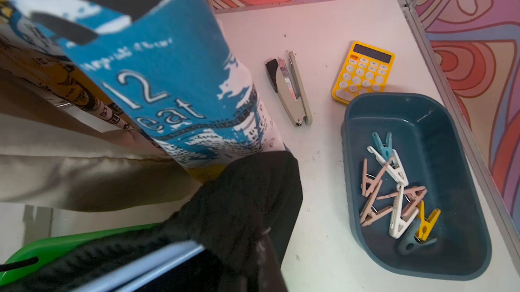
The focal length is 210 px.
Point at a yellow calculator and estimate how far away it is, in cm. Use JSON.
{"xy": [367, 64], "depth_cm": 44.3}
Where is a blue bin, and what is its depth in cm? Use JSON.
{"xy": [410, 115], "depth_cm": 39.3}
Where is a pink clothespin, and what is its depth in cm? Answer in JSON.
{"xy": [369, 215], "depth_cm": 34.6}
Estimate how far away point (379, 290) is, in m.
0.32
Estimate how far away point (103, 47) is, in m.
0.07
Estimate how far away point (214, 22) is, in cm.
7.7
